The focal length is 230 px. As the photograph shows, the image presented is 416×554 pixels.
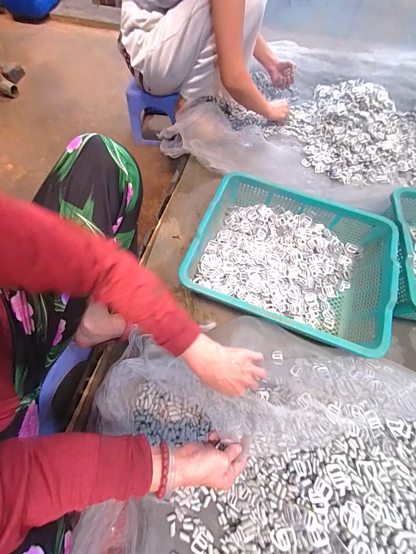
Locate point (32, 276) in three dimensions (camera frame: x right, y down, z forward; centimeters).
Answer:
(-16.6, -0.1, 21.3)

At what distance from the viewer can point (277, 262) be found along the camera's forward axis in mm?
626

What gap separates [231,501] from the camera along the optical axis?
453mm

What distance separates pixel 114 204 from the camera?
0.344 m

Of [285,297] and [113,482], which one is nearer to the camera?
[113,482]

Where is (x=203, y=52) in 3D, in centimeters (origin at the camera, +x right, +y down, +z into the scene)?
(-1.5, -68.6, 68.8)

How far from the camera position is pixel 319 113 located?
3.107 ft

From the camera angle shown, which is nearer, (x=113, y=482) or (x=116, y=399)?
(x=113, y=482)

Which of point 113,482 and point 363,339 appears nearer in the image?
point 113,482

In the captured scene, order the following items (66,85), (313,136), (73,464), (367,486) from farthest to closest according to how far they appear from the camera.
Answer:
(66,85) > (313,136) > (367,486) > (73,464)

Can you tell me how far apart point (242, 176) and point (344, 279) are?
1.380 ft

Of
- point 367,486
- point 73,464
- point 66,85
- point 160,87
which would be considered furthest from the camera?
point 66,85

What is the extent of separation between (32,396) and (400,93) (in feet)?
5.941

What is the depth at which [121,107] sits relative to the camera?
1169mm

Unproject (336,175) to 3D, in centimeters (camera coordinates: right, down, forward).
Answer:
(47.2, -37.0, 82.5)

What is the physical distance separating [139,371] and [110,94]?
1445mm

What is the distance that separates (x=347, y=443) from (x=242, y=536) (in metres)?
0.263

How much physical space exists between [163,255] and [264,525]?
24.61 inches

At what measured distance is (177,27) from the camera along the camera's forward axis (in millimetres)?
661

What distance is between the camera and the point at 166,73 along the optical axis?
2.418 ft

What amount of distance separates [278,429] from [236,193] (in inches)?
24.89

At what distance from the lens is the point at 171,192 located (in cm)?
77.3

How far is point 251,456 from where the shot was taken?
1.528ft
